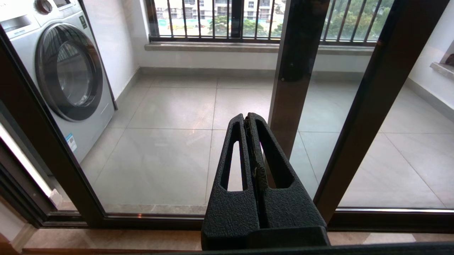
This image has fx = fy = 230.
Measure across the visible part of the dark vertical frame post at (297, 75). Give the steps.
Real size ≈ 8.9 cm
Opposite edges: (276, 70), (310, 79)
Apparent size = √((310 - 276)² + (79 - 70)²) = 35 px
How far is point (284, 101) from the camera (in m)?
0.632
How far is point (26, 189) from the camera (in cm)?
91.5
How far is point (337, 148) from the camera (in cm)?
72.1
